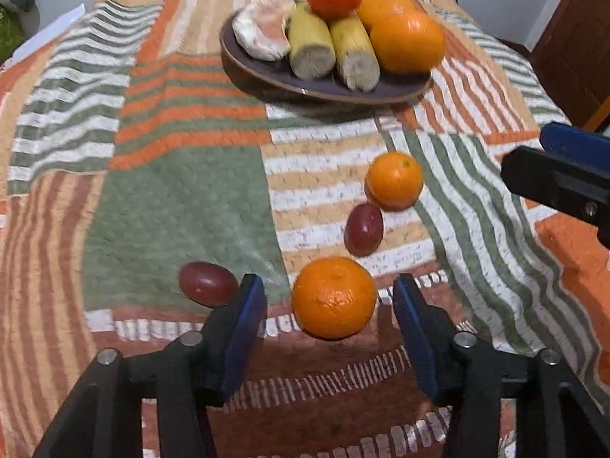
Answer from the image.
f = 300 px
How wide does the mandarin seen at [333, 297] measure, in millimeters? 37 mm.
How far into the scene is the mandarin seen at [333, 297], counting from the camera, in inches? 4.6 in.
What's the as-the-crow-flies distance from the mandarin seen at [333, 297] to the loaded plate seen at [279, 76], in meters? 0.166 m.
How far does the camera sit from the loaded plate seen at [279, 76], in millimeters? 209 mm.
